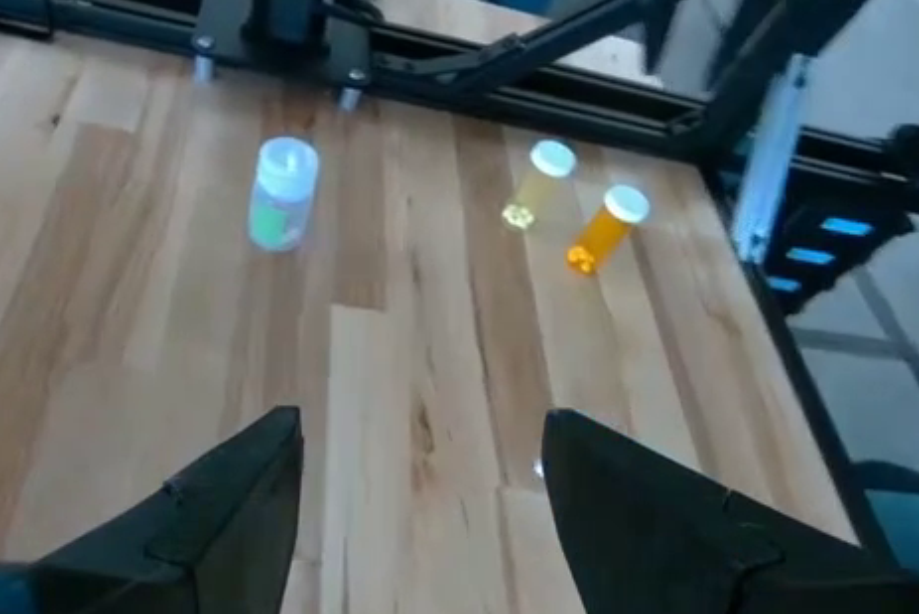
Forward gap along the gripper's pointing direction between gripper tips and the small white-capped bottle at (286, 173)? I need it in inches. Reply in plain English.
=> In the gripper's forward direction, the gap from the tips to the small white-capped bottle at (286, 173) measures 9.7 inches.
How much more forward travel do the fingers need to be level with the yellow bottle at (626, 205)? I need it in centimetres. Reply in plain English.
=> For the fingertips to be even with the yellow bottle at (626, 205), the arm must advance 31.2 centimetres.
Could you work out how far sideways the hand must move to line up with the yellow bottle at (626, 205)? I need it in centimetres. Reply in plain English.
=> The off-center distance of the yellow bottle at (626, 205) from the gripper centerline is 14.6 centimetres right.
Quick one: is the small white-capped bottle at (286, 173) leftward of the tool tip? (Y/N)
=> Y
